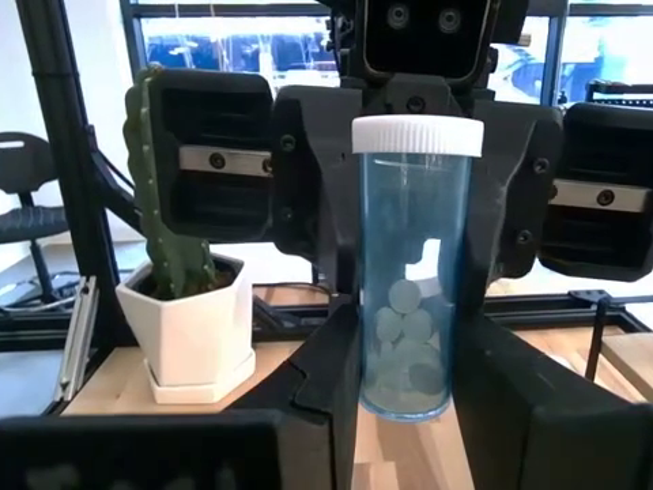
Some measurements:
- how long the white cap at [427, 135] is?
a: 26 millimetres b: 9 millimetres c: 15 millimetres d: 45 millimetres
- a
